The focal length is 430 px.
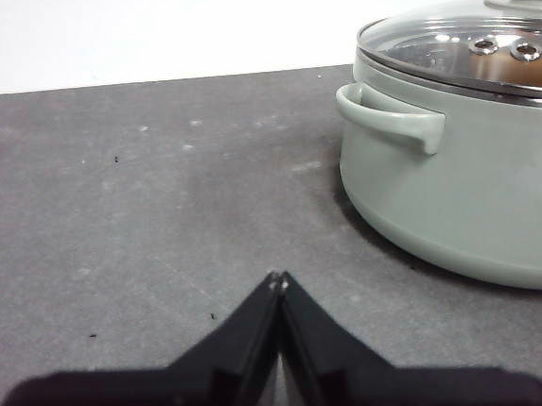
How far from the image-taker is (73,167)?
1.496 ft

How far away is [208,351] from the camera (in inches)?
3.35

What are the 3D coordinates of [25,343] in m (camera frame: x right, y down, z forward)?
(-0.149, 0.085, 0.266)

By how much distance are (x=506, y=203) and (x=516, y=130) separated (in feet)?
0.141

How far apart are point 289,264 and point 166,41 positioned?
507mm

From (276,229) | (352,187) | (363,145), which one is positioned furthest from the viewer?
(276,229)

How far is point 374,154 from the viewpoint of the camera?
11.34 inches

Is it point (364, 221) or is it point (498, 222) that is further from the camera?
point (364, 221)

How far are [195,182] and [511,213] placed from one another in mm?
281

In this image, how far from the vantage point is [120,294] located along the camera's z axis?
0.299 metres

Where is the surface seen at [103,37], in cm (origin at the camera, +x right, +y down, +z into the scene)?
(-25.4, -25.2, 65.7)

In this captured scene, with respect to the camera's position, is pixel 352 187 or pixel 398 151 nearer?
pixel 398 151

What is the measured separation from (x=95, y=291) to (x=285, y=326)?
0.236 meters

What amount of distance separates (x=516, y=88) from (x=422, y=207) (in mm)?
88

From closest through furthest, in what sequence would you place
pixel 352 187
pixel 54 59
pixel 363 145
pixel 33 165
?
pixel 363 145
pixel 352 187
pixel 33 165
pixel 54 59

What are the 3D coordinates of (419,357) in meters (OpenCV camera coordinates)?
(0.087, 0.090, 0.251)

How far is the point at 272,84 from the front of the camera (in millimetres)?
689

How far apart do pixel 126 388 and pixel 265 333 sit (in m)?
0.048

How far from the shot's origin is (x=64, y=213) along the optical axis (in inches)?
15.07

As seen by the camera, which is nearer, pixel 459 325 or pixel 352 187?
pixel 459 325

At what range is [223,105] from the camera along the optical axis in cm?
61.1

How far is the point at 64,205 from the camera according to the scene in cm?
39.3

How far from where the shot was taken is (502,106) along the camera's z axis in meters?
0.221
